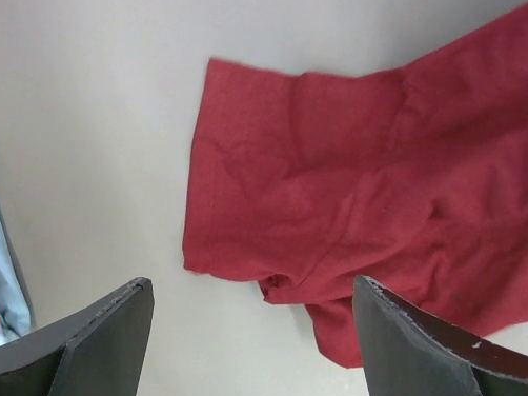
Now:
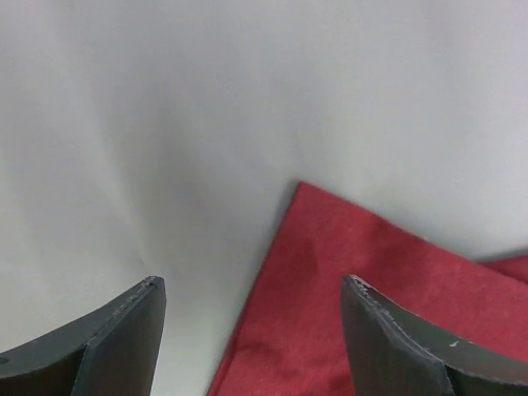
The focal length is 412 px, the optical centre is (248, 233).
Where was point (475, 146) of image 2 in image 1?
[326, 21]
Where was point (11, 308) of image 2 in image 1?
[122, 116]
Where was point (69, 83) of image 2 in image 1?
[146, 19]
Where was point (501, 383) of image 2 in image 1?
on the gripper
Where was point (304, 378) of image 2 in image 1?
[251, 142]
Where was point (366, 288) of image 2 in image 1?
on the gripper
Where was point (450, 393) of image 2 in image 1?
on the gripper
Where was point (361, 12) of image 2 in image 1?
out of view
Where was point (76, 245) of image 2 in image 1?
[148, 86]
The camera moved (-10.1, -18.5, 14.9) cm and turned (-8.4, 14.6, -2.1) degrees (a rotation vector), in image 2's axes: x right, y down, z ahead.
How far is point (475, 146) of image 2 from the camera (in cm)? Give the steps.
Same point in image 1: (326, 21)
Lens distortion: small
Corrected for the turn = (326, 21) rotated by (8.4, -14.6, 2.1) degrees = (232, -56)
Disparity in x = 232 - 475 = -243 px
Pixels from centre = 232 - 248 = -16 px
Depth = (focal length × move right - pixels from centre × move ahead) / disparity = (412 × (-10.1) - (-16) × 14.9) / (-243) = (-4161.2 - (-238.4)) / (-243) = -3922.8 / (-243) = 16.1 cm
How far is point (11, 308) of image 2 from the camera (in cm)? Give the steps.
Same point in image 1: (122, 116)
Lens distortion: small
Corrected for the turn = (122, 116) rotated by (8.4, -14.6, 2.1) degrees = (-11, 19)
Disparity in y = 19 - 308 = -289 px
Pixels from centre = 19 - 233 = -214 px
Depth = (focal length × move down - pixels from centre × move ahead) / disparity = (412 × (-18.5) - (-214) × 14.9) / (-289) = (-7622 - (-3188.6)) / (-289) = -4433.4 / (-289) = 15.3 cm
